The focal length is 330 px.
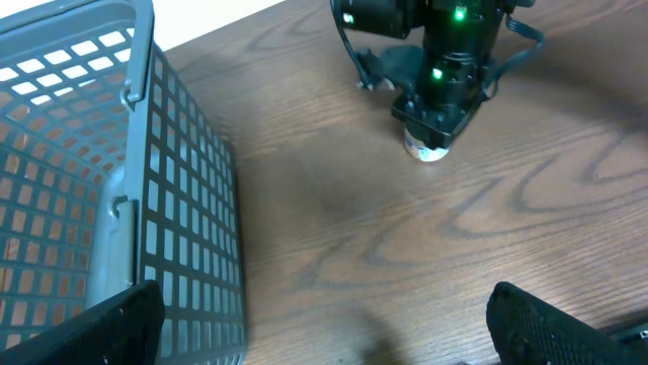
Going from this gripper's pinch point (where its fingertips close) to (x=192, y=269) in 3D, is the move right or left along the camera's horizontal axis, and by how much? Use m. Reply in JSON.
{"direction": "left", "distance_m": 0.122}

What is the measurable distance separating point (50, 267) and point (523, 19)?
0.806 metres

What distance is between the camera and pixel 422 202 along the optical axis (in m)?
0.462

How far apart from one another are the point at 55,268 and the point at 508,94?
0.689m

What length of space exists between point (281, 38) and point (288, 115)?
0.620ft

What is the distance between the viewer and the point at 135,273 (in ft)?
0.662

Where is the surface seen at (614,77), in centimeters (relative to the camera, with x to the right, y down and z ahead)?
(42.3, -15.5, 47.9)

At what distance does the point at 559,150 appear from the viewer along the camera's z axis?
453mm

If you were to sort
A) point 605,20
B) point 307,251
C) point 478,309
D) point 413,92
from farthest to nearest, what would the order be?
point 605,20 → point 307,251 → point 478,309 → point 413,92

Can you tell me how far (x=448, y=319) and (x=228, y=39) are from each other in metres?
0.648

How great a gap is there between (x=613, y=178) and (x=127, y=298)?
1.791ft

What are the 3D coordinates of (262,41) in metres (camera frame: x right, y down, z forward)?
(-0.128, -0.284, 0.656)

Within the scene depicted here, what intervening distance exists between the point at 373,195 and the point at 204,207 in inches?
9.26

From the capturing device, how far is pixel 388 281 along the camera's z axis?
0.430 meters

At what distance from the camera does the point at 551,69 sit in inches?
19.86

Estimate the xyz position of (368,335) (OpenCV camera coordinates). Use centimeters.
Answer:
(5.2, 18.9, 40.9)

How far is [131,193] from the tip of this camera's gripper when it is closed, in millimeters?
192

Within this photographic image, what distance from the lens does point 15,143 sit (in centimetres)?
42.2

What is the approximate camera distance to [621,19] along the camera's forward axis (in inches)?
20.31

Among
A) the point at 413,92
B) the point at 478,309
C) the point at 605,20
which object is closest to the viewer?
the point at 413,92

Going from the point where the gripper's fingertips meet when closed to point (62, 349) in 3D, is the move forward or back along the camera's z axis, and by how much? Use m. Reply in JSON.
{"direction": "back", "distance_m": 0.034}

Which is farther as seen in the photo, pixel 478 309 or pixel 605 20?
pixel 605 20

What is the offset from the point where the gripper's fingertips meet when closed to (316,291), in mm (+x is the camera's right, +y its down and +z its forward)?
(-13, 112, 347)

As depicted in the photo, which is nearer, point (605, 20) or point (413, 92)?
point (413, 92)

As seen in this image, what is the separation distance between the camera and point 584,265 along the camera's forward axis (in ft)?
1.286

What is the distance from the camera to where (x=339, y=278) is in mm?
443

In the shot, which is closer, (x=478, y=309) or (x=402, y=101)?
(x=402, y=101)
